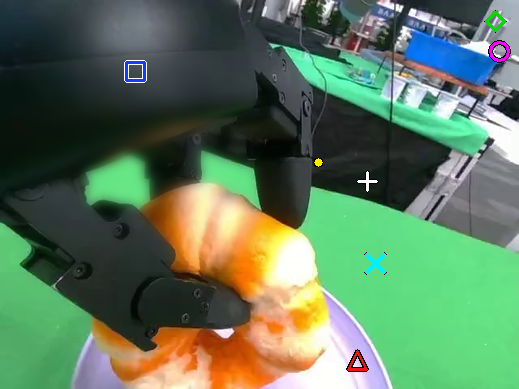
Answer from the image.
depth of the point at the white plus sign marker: 949 mm.
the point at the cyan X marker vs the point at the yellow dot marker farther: The point at the yellow dot marker.
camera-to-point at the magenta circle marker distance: 1224 mm.
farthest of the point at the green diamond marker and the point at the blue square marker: The point at the green diamond marker.
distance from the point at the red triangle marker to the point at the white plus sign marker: 768 mm.
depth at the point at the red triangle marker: 236 mm.
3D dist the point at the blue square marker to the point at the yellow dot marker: 906 mm.
